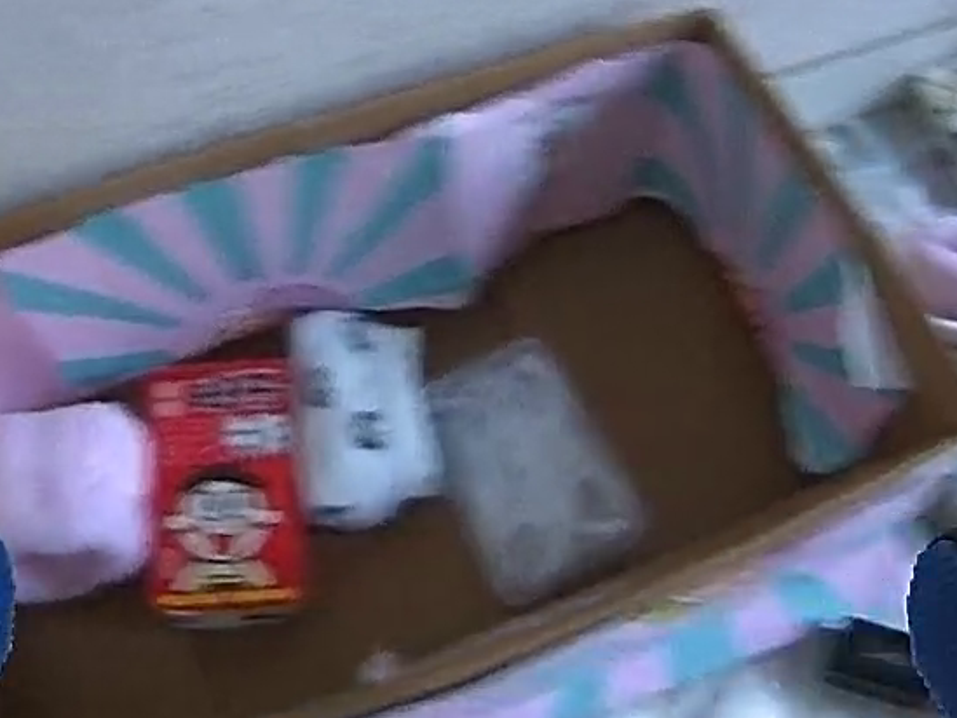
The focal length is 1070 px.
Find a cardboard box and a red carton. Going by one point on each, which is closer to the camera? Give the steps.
Cardboard box: pixel (466, 692), depth ≈ 26.2 cm
Red carton: pixel (225, 509), depth ≈ 34.5 cm
Compare the depths: 26.2 < 34.5
Answer: cardboard box
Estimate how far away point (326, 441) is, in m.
0.357
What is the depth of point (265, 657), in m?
0.344
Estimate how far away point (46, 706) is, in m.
0.334
